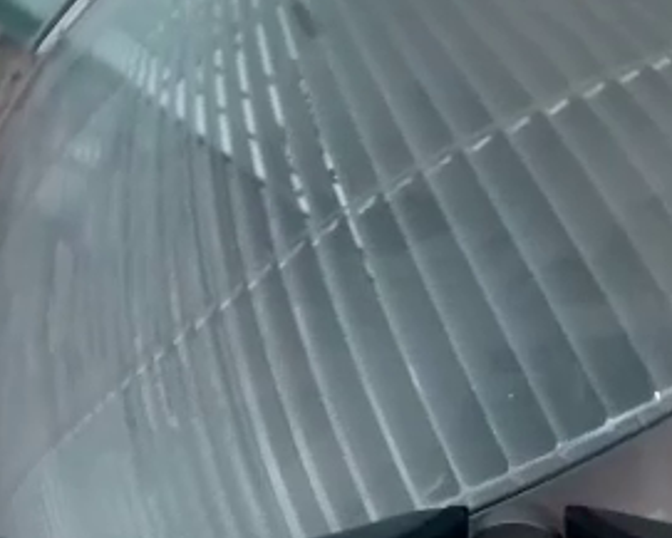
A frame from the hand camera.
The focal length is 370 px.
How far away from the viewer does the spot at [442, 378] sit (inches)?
6.0 in
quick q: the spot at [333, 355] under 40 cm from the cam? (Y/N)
Y
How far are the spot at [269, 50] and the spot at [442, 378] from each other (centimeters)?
28.4 cm
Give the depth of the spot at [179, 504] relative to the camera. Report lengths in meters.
0.220 m
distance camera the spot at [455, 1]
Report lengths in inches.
8.7 in
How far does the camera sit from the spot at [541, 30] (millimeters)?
178 mm
